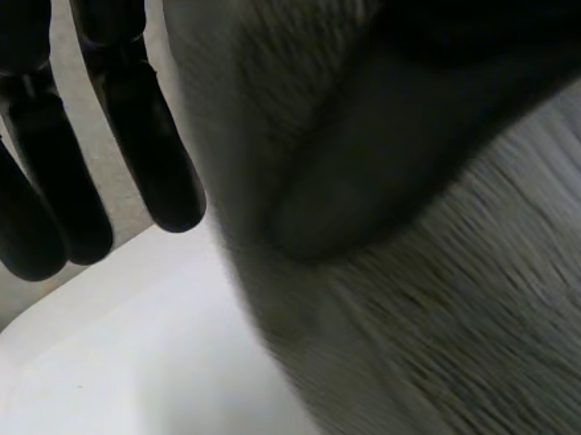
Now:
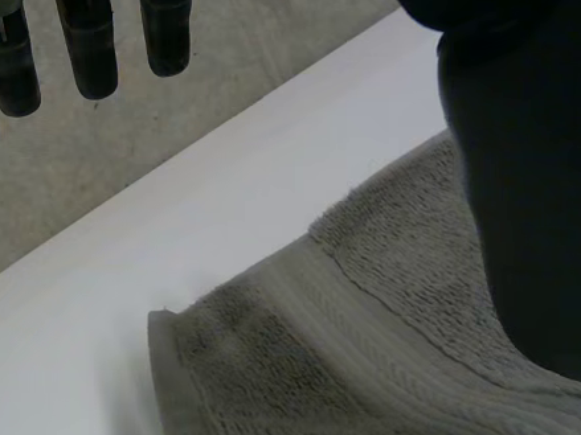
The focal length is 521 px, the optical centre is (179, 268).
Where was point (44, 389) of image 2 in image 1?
[167, 404]
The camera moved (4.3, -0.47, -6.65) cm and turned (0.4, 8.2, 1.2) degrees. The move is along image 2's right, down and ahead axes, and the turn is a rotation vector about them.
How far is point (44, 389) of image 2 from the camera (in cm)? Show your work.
In image 1: (167, 404)
Lens distortion: small
With the camera's turn undone = (167, 404) rotated by (-0.4, -8.2, -1.2) degrees = (95, 411)
Parallax in x = 95 − 44 = 51 px
Pixels from centre = 95 − 179 = -84 px
Depth = (focal length × move right − pixels from centre × move ahead) / parallax = (521 × 4.3 − (-84) × (-6.65)) / 51 = (2240.3 − 558.6) / 51 = 1681.7 / 51 = 33.0 cm
